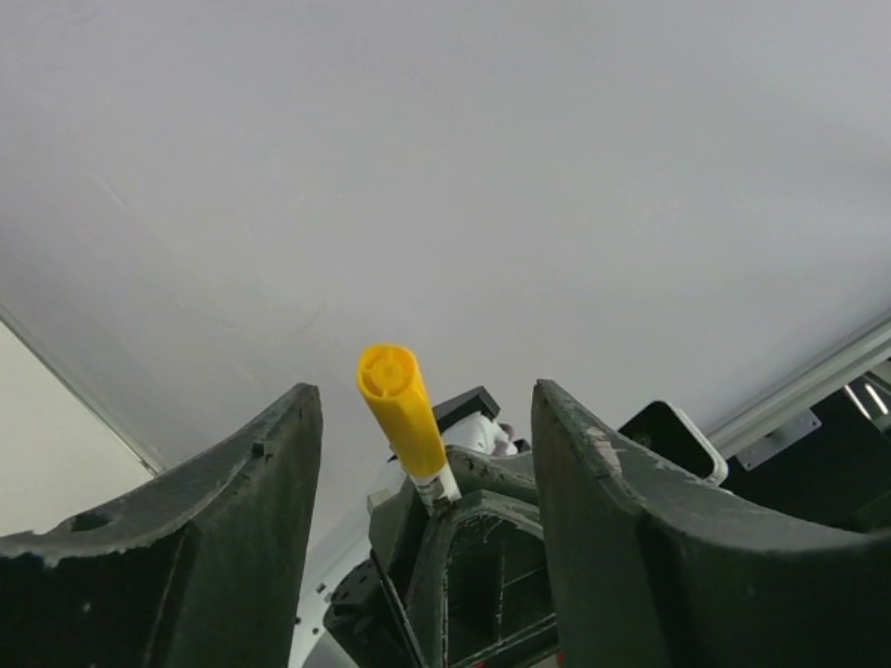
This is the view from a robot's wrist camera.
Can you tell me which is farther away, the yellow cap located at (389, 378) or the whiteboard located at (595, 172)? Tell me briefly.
The whiteboard, I'd say.
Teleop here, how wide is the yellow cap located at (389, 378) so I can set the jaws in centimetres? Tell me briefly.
Maybe 1.1cm.
